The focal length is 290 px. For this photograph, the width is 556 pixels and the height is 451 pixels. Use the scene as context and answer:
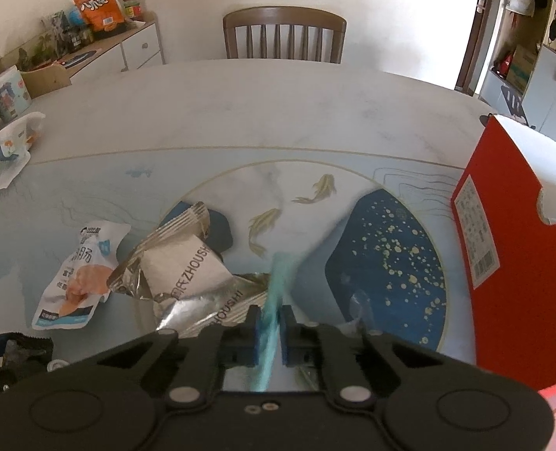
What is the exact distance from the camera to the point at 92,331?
0.178 meters

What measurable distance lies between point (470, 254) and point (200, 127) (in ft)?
1.083

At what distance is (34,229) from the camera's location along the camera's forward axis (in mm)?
240

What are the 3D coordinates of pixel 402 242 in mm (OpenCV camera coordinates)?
(108, 13, 235)

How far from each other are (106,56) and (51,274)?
2.567 ft

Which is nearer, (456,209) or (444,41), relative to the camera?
(456,209)

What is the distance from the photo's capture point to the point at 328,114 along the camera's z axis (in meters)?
0.364

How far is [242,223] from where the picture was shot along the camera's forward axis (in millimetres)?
245

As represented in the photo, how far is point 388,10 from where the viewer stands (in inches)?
33.34

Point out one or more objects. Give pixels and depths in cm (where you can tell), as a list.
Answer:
- slim mint-green stick [276, 297]
- red cardboard box [519, 281]: 14.0 cm
- creased silver foil bag [184, 274]: 16.4 cm

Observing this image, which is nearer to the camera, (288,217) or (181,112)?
(288,217)

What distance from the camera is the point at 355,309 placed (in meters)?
0.196

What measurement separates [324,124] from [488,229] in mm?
231

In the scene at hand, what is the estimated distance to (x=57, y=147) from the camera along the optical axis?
13.40 inches

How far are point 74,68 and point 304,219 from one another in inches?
29.94

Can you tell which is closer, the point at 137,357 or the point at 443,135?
the point at 137,357

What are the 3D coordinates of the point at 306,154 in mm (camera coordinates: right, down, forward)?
(30, -78, 307)

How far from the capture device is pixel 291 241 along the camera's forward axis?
234 millimetres
